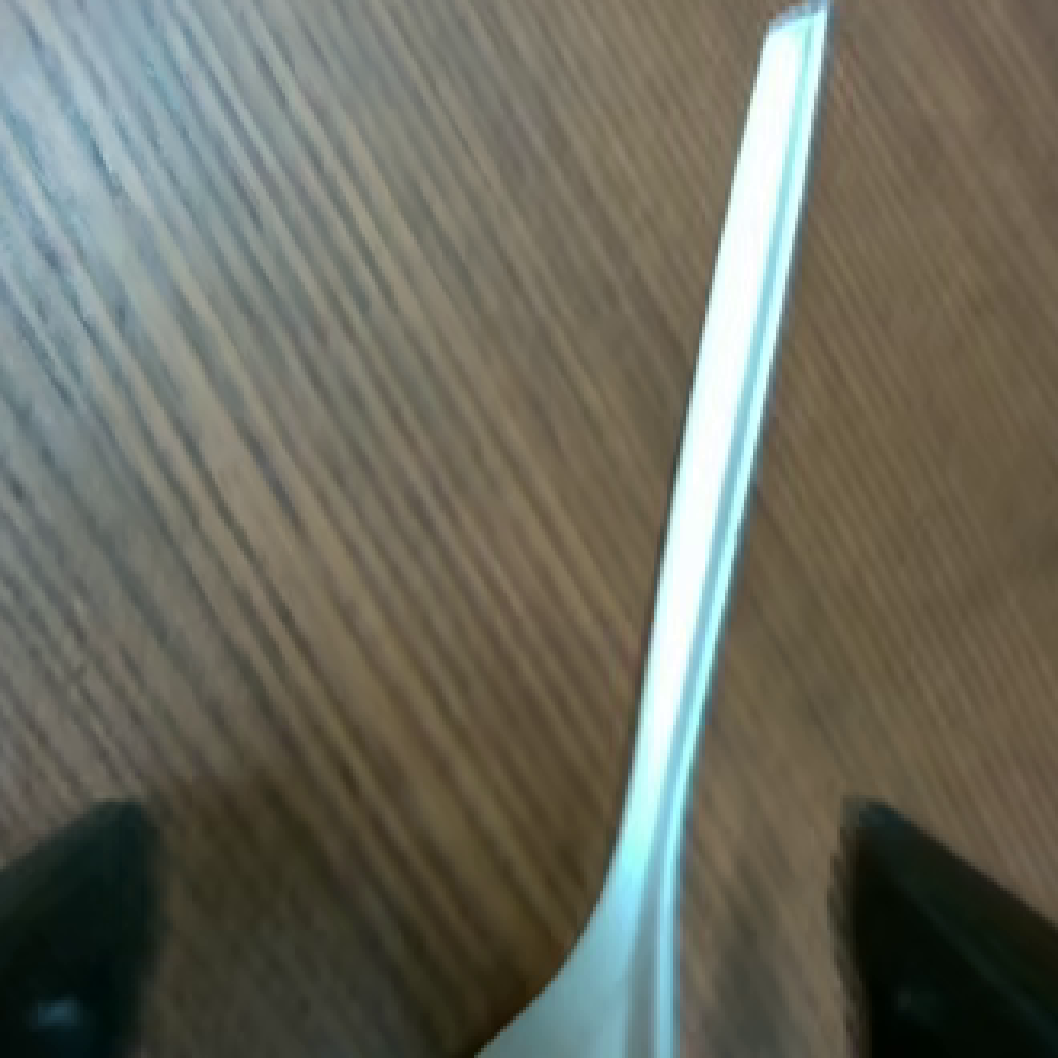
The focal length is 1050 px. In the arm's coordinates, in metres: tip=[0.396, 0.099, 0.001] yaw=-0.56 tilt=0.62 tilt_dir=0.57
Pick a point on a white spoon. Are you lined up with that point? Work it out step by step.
White spoon: pixel (604, 1011)
Spot straight below the gripper: (449, 815)
Offset right in the image ≈ 0.017 m
Offset up in the image ≈ -0.022 m
Image right, in the arm's axes = (cos(yaw), sin(yaw)) = (cos(-0.56), sin(-0.56)) = (0.847, -0.531)
Image up, in the arm's axes = (-sin(yaw), cos(yaw)) = (0.531, 0.847)
Move = offset right × image right + offset up × image up = 0.017 × (0.847, -0.531) + (-0.022) × (0.531, 0.847) = (0.003, -0.028) m
New position = tip + move = (0.396, 0.099) + (0.003, -0.028) = (0.399, 0.071) m
Length of the move = √(0.003² + (-0.028)²) = 0.028 m
Lined up (within 0.02 m)? 0.028 ≥ 0.02, so no
